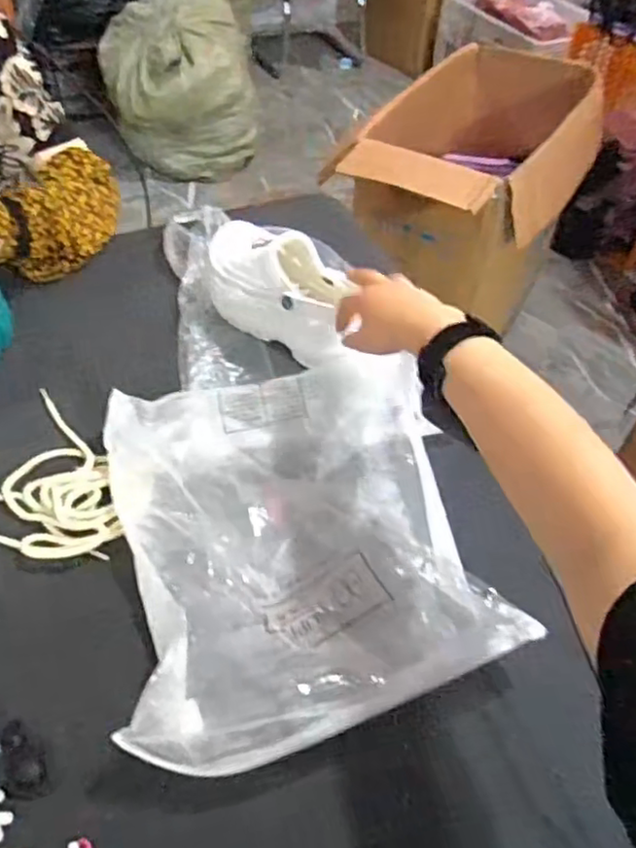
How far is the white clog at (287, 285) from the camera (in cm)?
72.2
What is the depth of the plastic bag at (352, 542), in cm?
56.6
